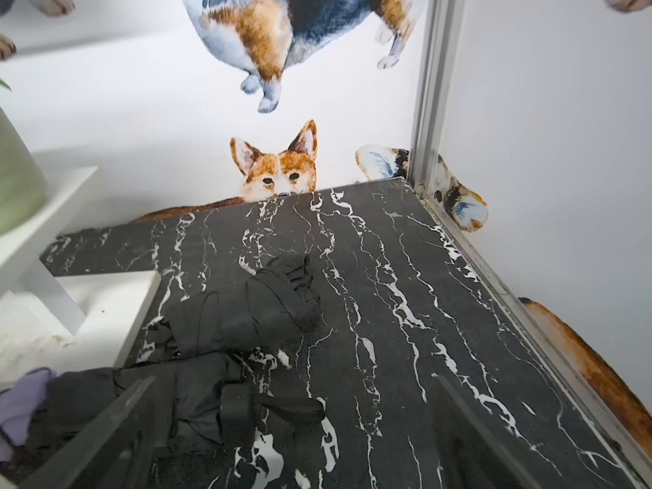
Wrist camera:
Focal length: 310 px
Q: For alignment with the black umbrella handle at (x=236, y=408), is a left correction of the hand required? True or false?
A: true
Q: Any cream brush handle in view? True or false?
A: false
